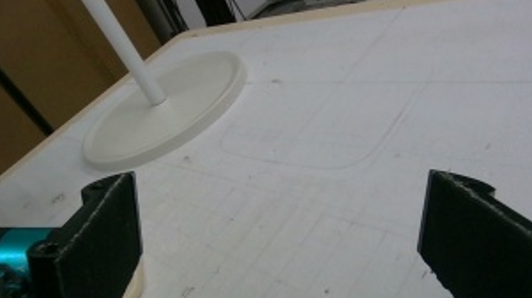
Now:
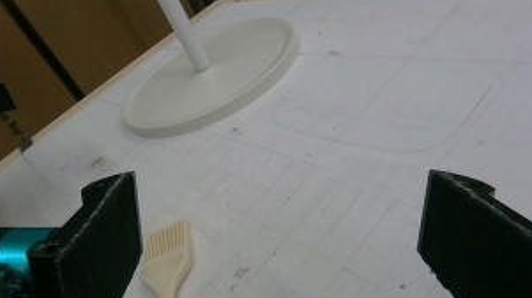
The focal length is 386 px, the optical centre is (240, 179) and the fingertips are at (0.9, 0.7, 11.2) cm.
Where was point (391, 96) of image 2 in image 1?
[324, 118]
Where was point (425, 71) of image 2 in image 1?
[353, 93]
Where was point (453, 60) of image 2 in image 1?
[377, 82]
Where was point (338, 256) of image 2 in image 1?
[273, 268]
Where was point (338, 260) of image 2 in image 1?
[273, 272]
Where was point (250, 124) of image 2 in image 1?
[200, 152]
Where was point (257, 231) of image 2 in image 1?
[202, 252]
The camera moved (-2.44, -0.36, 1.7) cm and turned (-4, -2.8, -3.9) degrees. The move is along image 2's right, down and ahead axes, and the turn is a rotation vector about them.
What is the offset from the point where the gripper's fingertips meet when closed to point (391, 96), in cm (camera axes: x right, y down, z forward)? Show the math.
Match in image 1: (324, 118)
Lens distortion: small
With the camera's turn undone = (324, 118) rotated by (4, 2.8, 3.9) degrees = (350, 96)
Parallax in x = 350 - 391 = -41 px
Pixels from centre = 350 - 240 = 110 px
Depth = (focal length · move right - pixels from centre · move ahead) / parallax = (386 · (-2.44) - 110 · 1.7) / (-41) = (-941.84 - 187) / (-41) = -1128.84 / (-41) = 27.5 cm
Right of the camera = (x - centre x) · depth / focal length = (391 - 240) · 27.5 / 386 = 10.8 cm
Down from the camera = (y - centre y) · depth / focal length = (96 - 179) · 27.5 / 386 = -5.9 cm
Offset = (right, down, depth) - fingertips = (10.8, -5.9, 27.5) - (0.9, 0.7, 11.2) = (9.9, -6.6, 16.3) cm
Between the fingers? no
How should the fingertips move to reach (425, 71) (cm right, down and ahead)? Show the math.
Match in image 1: (353, 93)
Lens distortion: small
With the camera's turn undone = (353, 93) rotated by (4, 2.8, 3.9) degrees = (383, 71)
Parallax in x = 383 - 425 = -42 px
Pixels from centre = 383 - 240 = 143 px
Depth = (focal length · move right - pixels from centre · move ahead) / parallax = (386 · (-2.44) - 143 · 1.7) / (-42) = (-941.84 - 243.1) / (-42) = -1184.94 / (-42) = 28.2 cm
Right of the camera = (x - centre x) · depth / focal length = (425 - 240) · 28.2 / 386 = 13.5 cm
Down from the camera = (y - centre y) · depth / focal length = (71 - 179) · 28.2 / 386 = -7.9 cm
Offset = (right, down, depth) - fingertips = (13.5, -7.9, 28.2) - (0.9, 0.7, 11.2) = (12.6, -8.6, 17.0) cm
Between the fingers? no
